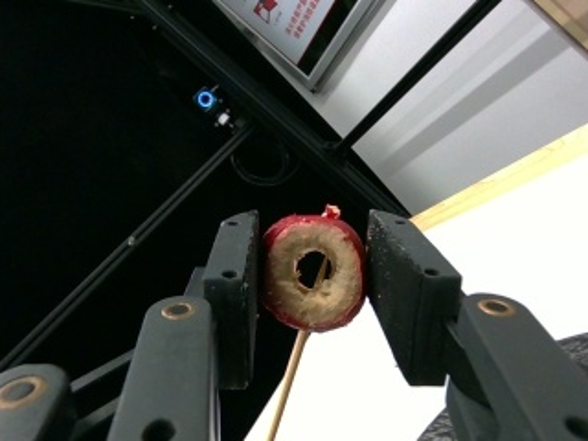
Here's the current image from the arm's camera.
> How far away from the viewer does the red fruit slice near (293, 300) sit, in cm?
Around 8.3 cm
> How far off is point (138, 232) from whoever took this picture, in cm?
Around 121.1 cm
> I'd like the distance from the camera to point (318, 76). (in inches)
Around 64.4 in
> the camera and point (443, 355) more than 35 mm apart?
Yes
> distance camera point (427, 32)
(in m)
Around 1.353 m
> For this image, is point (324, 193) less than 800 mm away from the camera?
No
